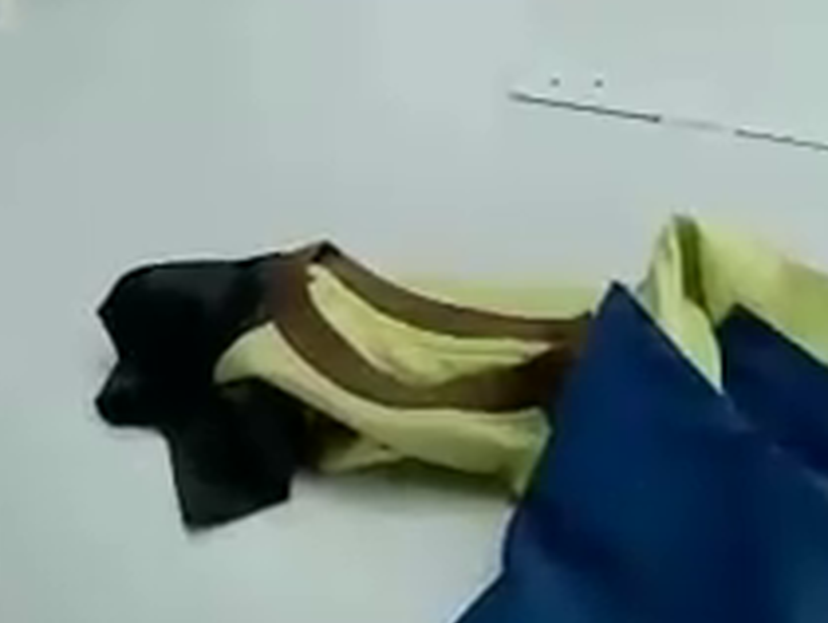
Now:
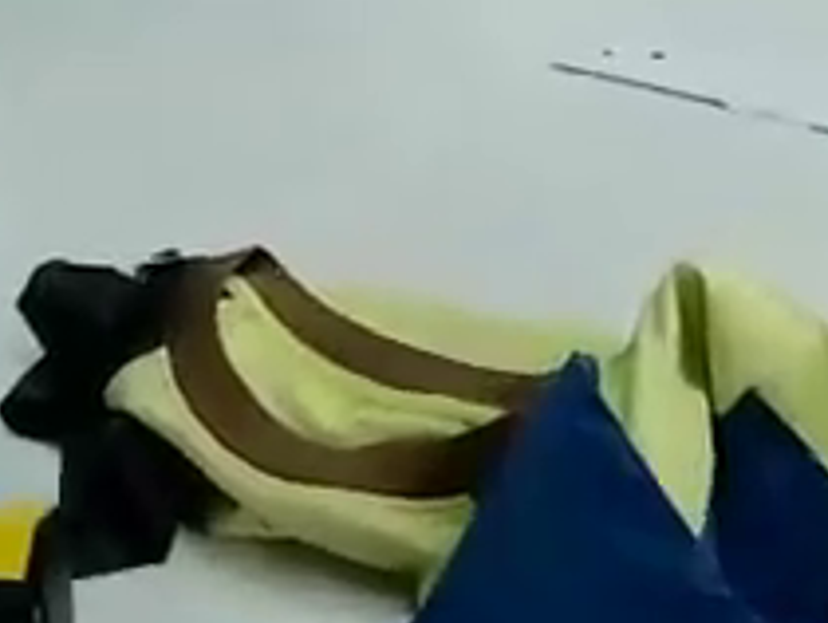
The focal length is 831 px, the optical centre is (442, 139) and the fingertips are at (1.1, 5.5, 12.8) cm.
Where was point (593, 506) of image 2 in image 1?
[650, 384]
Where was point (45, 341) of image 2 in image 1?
[121, 343]
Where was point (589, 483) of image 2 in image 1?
[644, 368]
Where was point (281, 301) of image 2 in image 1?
[357, 281]
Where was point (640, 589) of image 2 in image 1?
[700, 439]
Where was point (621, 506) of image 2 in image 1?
[673, 383]
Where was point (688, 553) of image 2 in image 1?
[723, 411]
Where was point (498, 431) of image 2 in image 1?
[551, 358]
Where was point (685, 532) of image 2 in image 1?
[717, 397]
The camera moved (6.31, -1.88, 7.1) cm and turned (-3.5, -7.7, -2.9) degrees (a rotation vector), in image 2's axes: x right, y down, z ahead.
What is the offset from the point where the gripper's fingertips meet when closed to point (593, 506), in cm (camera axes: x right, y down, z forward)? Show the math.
Same point in image 1: (650, 384)
Lens distortion: significant, but it mostly cancels in the depth
Corrected for the turn = (650, 384) rotated by (3.5, 7.7, 2.9) degrees = (757, 352)
Parallax in x = 757 - 593 = 164 px
Pixels from centre = 757 - 442 = 315 px
Depth = (focal length · move right - pixels from centre · move ahead) / parallax = (831 · 6.31 - 315 · 7.1) / 164 = (5243.61 - 2236.5) / 164 = 3007.11 / 164 = 18.3 cm
Right of the camera ≈ 3.6 cm
Down from the camera ≈ 8.8 cm
Offset = (right, down, depth) - fingertips = (3.6, 8.8, 18.3) - (1.1, 5.5, 12.8) = (2.5, 3.3, 5.5) cm
Would the fingertips close on that exact spot? no
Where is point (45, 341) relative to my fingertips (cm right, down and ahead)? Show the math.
Same point in image 1: (121, 343)
Lens distortion: too large to triangulate
Estimated depth ≈ 29.7 cm
Right of the camera ≈ -15.8 cm
Down from the camera ≈ 8.0 cm
Offset = (right, down, depth) - fingertips = (-15.8, 8.0, 29.7) - (1.1, 5.5, 12.8) = (-16.9, 2.5, 16.9) cm
Would the fingertips close on that exact spot? no
